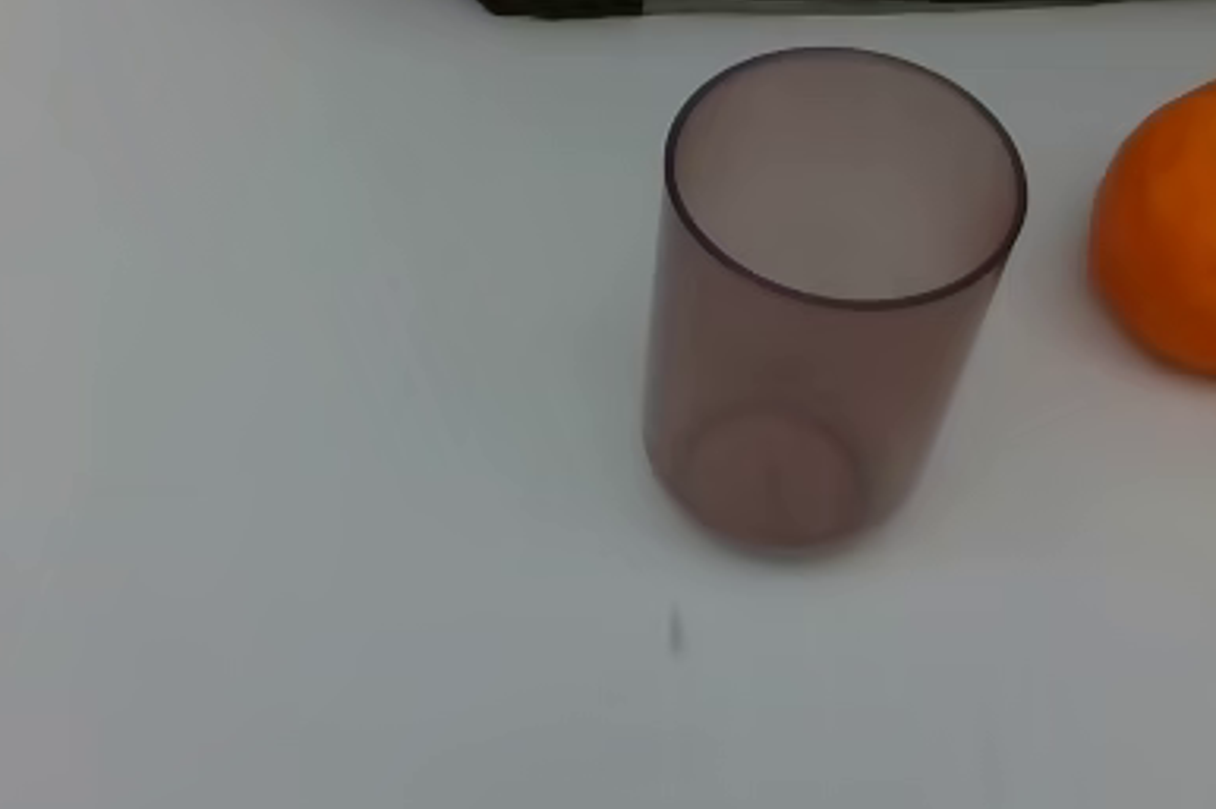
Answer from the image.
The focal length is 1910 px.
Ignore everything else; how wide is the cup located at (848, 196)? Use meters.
0.064
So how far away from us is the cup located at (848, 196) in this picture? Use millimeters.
394
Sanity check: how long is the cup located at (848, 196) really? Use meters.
0.109
